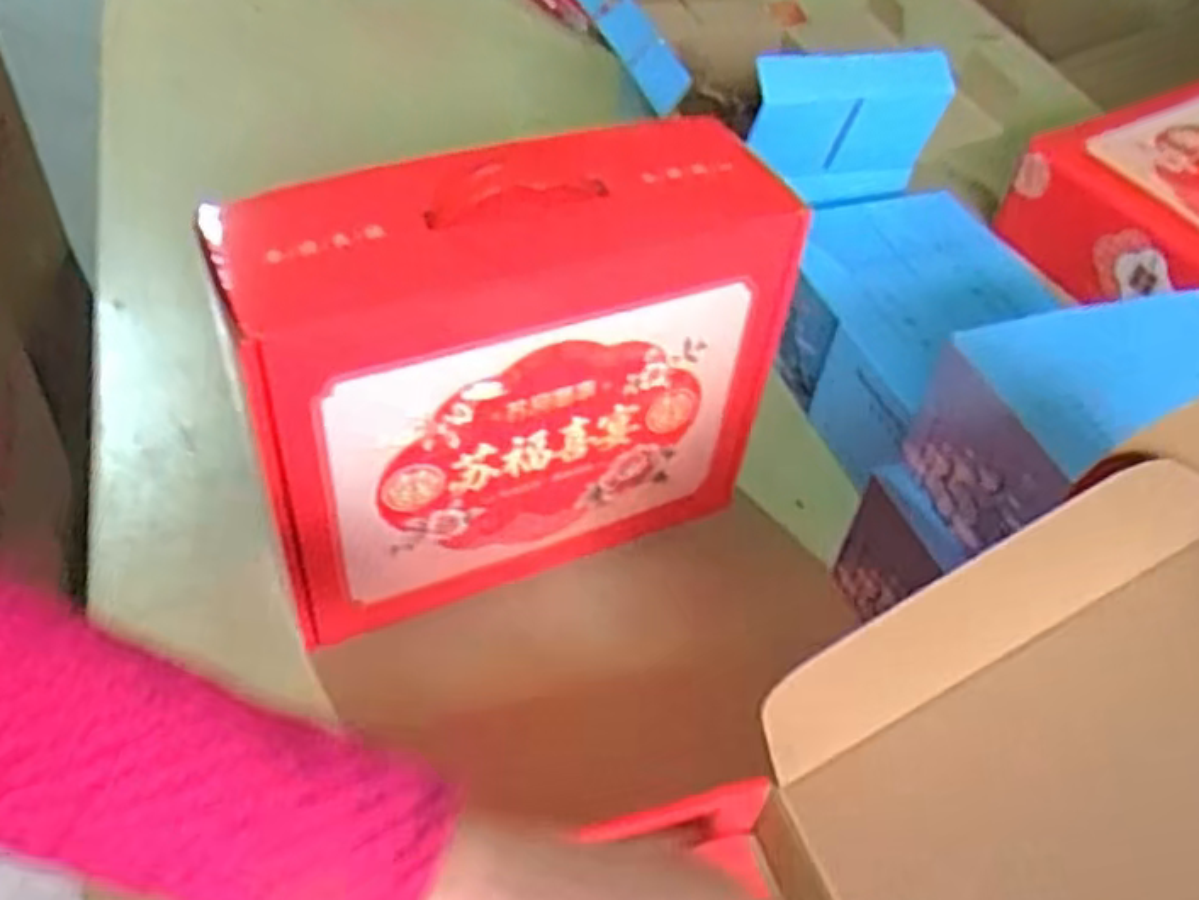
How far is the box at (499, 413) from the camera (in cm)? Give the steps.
Edges: (236, 375), (809, 228)
Real size ≈ 38.7 cm
Size in the image = √((809 - 236)² + (375 - 228)²) = 592 px
Focal length ≈ 1030 px
Depth = focal length × real size / size in the image = 1030 × 38.7 / 592 = 67.3 cm
